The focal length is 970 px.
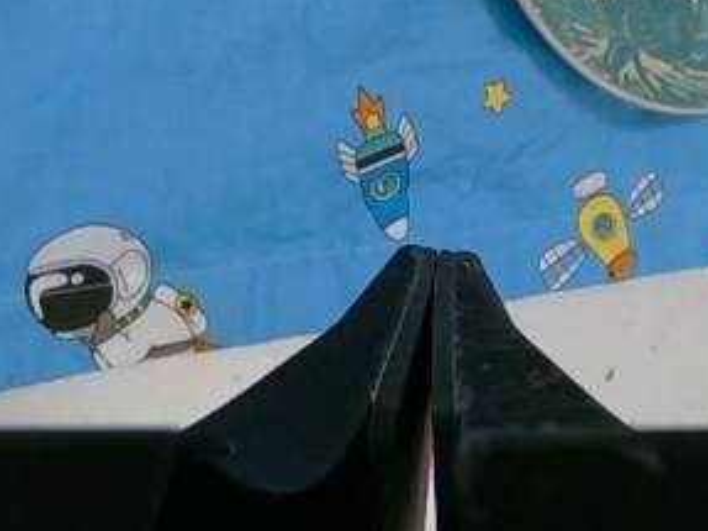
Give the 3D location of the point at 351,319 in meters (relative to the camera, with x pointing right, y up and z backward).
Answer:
(0.000, -0.006, -0.113)

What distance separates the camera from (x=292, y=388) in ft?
0.304

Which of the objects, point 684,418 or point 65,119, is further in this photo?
point 684,418

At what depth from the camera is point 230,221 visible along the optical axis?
0.315 metres

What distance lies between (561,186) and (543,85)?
0.040 metres

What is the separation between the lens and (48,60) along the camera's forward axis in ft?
0.935

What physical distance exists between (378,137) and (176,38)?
7.6 cm

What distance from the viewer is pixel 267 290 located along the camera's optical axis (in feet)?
1.066

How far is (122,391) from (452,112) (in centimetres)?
14.4

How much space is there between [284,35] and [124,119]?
0.188 ft

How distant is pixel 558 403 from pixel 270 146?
241 millimetres

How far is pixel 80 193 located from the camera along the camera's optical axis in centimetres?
29.4

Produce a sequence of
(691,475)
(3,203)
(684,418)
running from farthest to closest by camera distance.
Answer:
1. (684,418)
2. (3,203)
3. (691,475)

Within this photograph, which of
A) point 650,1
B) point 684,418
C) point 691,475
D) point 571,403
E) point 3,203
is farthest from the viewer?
point 684,418

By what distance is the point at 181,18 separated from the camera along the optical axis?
11.74 inches

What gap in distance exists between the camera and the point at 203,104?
1.000ft

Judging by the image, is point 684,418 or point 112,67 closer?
point 112,67

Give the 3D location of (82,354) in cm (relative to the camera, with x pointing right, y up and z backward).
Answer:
(-8.0, -2.6, -30.4)

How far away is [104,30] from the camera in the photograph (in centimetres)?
29.0

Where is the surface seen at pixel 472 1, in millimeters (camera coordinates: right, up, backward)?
(42, 95, -338)

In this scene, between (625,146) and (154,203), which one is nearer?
(154,203)

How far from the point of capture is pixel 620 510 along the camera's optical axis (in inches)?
1.27

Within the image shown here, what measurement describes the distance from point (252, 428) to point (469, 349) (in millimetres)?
27
